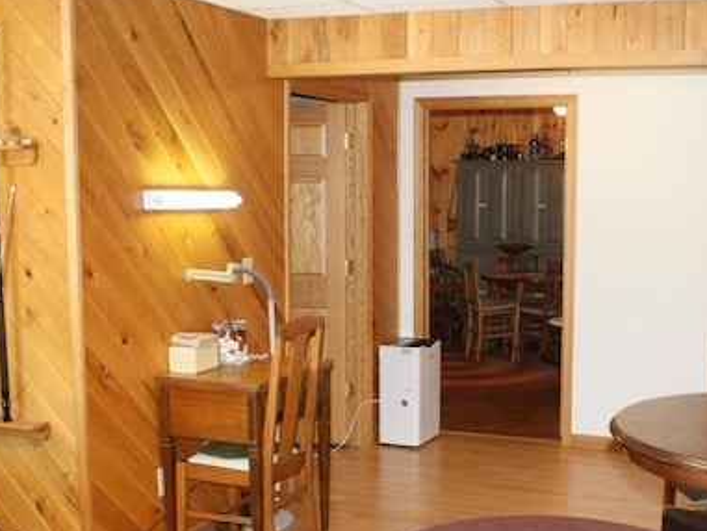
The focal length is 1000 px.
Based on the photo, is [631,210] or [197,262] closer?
[197,262]

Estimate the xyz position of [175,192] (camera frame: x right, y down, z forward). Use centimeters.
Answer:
(-72, -30, 417)

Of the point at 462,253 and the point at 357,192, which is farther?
the point at 462,253

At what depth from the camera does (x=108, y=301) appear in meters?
3.93

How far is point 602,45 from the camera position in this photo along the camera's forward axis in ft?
13.5

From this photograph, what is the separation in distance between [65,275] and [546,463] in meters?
3.10

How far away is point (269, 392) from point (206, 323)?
2.24 ft

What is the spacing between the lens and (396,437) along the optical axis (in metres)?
6.10

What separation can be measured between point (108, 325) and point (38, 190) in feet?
1.86

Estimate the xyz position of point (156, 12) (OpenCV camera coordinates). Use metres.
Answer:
(-0.78, -1.02, 4.16)

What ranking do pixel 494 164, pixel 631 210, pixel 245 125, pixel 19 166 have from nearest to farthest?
pixel 19 166 → pixel 245 125 → pixel 631 210 → pixel 494 164

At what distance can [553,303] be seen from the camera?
30.4ft

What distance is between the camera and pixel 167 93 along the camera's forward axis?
167 inches

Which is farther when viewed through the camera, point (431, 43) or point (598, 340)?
point (598, 340)

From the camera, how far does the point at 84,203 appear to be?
3799mm

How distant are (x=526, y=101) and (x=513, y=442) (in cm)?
214

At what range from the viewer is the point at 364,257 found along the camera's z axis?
19.8 ft

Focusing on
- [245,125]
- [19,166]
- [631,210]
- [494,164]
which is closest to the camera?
[19,166]

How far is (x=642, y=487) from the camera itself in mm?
5195

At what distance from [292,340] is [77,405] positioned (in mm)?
855

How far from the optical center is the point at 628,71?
5.80 meters

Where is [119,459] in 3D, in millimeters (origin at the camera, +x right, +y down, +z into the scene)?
(-923, 772, 4026)

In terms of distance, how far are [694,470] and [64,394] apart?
2.59m
